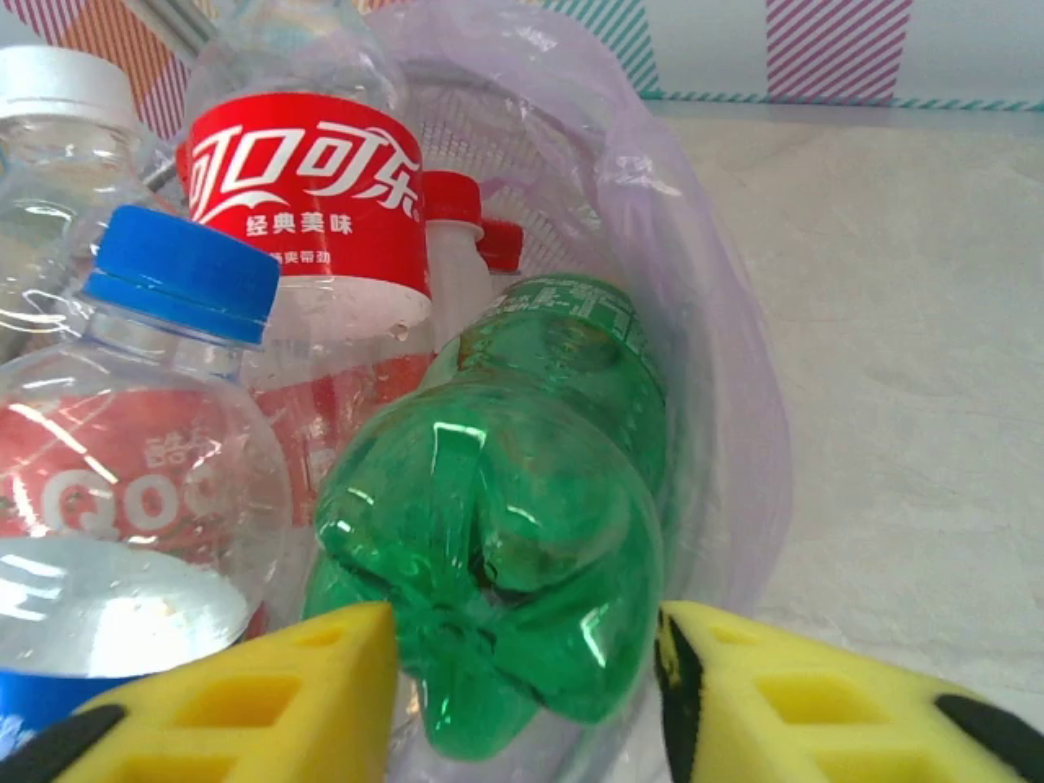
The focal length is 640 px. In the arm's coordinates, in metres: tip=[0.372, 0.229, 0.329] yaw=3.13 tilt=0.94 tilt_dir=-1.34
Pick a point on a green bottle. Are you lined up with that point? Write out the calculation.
Green bottle: at (486, 506)
Going straight down, the gripper lands at: (539, 639)
Gap right in the picture ~ -0.004 m
Gap up in the picture ~ 0.019 m
Picture right, in the arm's axes = (cos(yaw), sin(yaw)) = (cos(3.13), sin(3.13)) = (-1.000, 0.012)
Picture up, in the arm's axes = (-sin(yaw), cos(yaw)) = (-0.012, -1.000)
Move = gap right * picture right + gap up * picture up = -0.004 * (-1.000, 0.012) + 0.019 * (-0.012, -1.000) = (0.004, -0.019) m
New position = tip + move = (0.372, 0.229) + (0.004, -0.019) = (0.376, 0.210) m
Distance to move = sqrt(0.004**2 + (-0.019)**2) = 0.019 m
Lined up (within 0.02 m)? 0.019 < 0.02, so yes
